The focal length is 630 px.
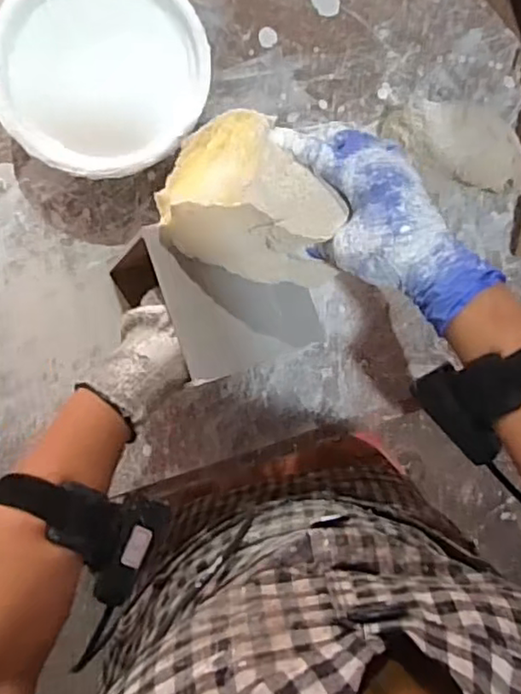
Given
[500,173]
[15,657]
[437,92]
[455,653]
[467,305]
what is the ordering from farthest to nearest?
1. [437,92]
2. [500,173]
3. [467,305]
4. [15,657]
5. [455,653]

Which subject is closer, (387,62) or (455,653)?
(455,653)

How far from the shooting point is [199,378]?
16.53 inches

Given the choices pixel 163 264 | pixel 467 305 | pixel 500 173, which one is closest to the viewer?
pixel 467 305

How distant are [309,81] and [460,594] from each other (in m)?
0.460

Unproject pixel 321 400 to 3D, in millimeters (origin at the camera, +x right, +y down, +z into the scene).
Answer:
(55, 48, 564)

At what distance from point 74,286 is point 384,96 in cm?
32.8

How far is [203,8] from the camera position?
56.3 centimetres

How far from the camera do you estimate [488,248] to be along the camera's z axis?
0.563m

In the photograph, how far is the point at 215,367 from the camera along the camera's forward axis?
1.398 feet

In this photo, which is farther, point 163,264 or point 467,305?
point 163,264

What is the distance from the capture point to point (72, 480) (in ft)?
1.243

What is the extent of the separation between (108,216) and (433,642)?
1.489 ft

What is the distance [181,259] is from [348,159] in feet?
0.420

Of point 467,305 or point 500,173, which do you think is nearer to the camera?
point 467,305

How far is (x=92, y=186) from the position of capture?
0.563 meters

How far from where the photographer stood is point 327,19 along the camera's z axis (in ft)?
1.857

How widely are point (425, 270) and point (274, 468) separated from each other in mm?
765

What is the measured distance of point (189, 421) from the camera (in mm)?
562

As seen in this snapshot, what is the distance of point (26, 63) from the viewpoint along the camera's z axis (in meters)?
0.513

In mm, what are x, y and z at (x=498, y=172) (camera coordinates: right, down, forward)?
(195, -143, 512)

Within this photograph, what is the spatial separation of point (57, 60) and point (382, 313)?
0.347m

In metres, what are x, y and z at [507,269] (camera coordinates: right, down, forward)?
(0.225, -0.070, 0.567)
